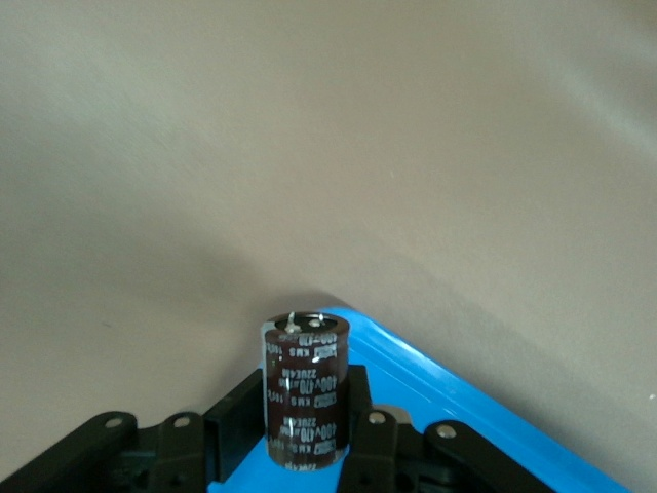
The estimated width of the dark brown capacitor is 3 centimeters.
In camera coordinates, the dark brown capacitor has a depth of 13 centimeters.
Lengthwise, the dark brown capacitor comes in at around 5 centimeters.
